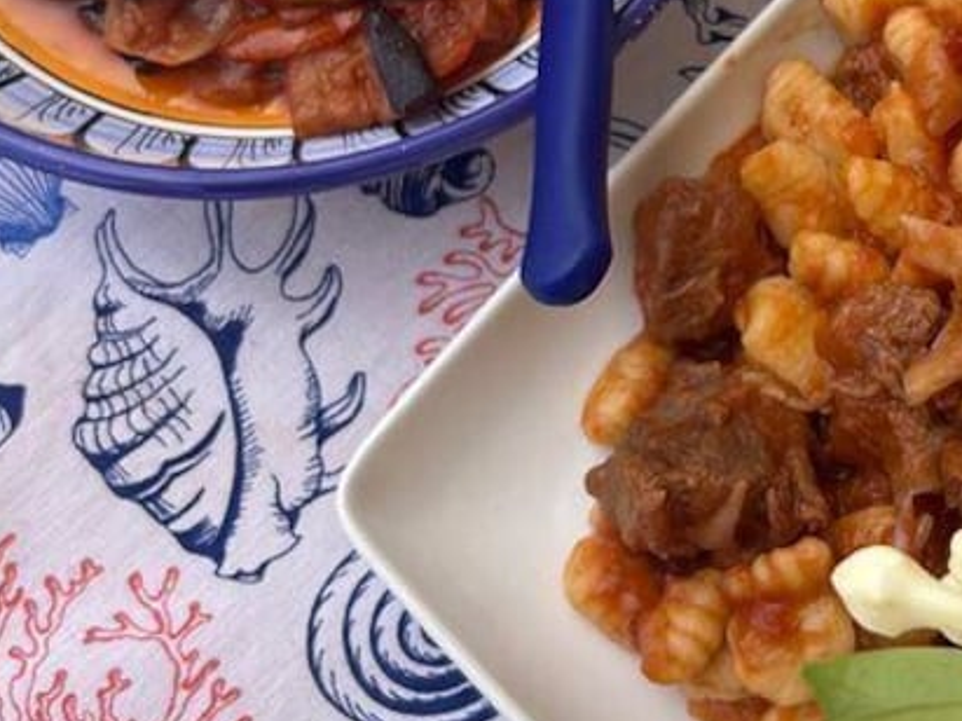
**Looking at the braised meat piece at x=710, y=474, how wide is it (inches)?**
1.7 inches

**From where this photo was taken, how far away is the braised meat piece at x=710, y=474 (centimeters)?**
56.0 centimeters

